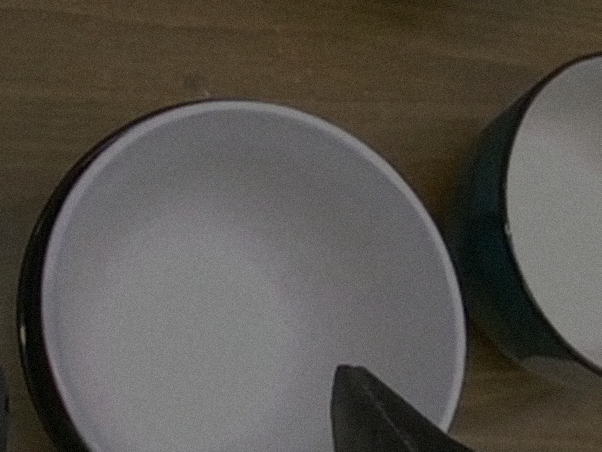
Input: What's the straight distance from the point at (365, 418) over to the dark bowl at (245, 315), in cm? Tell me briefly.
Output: Somewhere around 16.9 centimetres.
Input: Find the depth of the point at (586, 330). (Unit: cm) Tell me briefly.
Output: The depth is 33.4 centimetres.
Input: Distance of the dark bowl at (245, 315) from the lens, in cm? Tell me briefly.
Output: 28.8 centimetres.
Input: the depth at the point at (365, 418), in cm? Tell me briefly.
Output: 12.0 centimetres, roughly.
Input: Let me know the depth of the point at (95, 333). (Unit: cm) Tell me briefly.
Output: Close to 26.8 centimetres.
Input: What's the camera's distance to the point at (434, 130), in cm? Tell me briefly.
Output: Depth: 36.0 centimetres.
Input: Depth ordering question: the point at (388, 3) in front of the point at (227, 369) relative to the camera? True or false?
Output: false
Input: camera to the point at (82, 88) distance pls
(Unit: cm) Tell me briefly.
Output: It's roughly 30.8 centimetres from the lens.
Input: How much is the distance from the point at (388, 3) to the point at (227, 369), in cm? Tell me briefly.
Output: About 16.5 centimetres.
